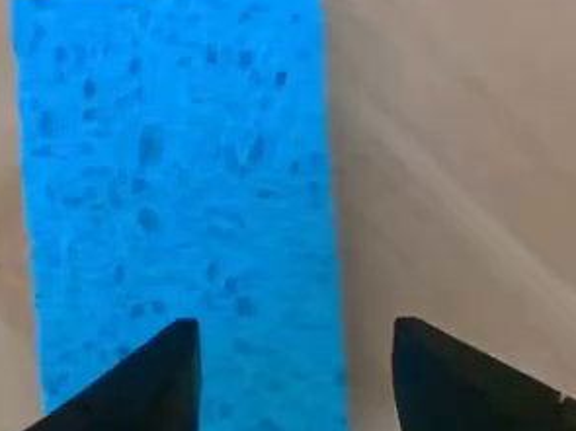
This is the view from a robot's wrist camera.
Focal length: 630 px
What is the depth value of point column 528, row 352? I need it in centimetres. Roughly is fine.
14 centimetres

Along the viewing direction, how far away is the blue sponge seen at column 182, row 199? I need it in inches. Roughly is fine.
5 inches

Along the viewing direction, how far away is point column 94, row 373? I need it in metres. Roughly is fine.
0.12 metres

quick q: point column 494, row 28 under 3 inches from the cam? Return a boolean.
False

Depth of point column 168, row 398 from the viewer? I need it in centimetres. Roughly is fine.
8 centimetres

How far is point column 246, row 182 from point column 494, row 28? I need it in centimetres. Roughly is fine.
7 centimetres

